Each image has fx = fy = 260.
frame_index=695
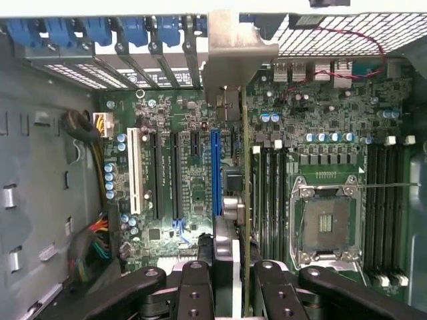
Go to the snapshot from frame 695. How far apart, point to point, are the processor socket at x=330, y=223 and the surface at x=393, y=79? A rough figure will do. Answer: 6in
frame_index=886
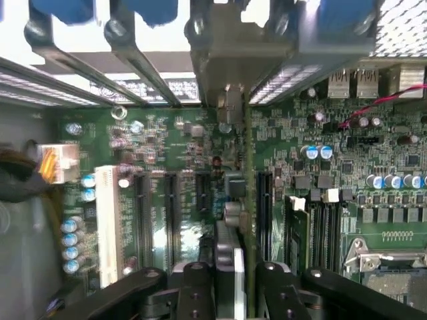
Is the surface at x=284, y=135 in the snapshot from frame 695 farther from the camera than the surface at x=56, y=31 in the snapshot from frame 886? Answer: yes
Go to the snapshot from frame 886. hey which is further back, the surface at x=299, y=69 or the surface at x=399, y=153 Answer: the surface at x=399, y=153
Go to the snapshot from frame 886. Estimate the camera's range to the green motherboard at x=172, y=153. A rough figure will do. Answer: 7in
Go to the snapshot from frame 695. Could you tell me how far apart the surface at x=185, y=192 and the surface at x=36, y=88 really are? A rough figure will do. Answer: 6in
